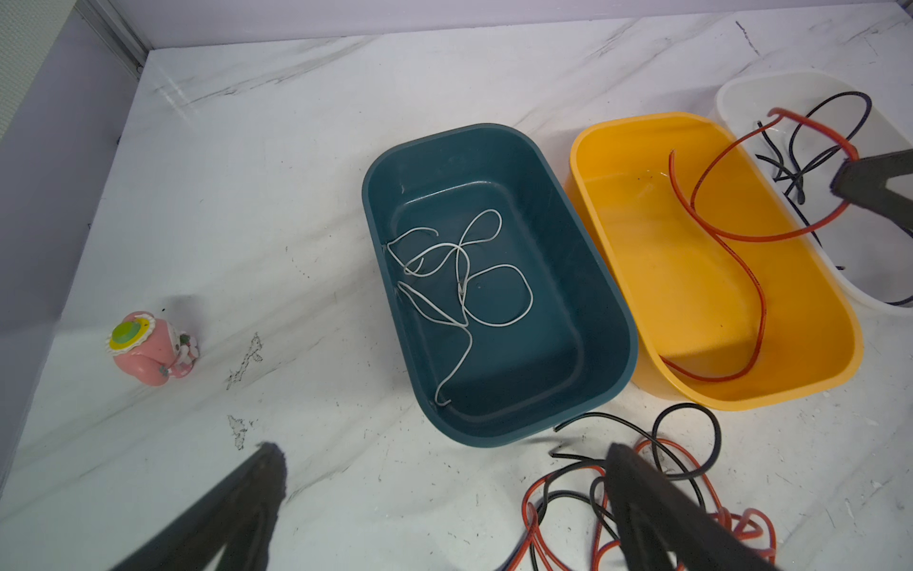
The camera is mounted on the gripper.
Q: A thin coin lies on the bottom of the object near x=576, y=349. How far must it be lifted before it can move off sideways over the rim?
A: 62 mm
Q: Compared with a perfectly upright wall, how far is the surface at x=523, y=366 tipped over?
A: 89°
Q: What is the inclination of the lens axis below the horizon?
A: 68°
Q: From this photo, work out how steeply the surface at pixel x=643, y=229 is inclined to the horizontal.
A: 2°
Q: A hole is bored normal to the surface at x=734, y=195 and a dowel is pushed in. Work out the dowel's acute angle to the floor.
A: 5°
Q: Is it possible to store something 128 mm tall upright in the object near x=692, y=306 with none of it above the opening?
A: nope
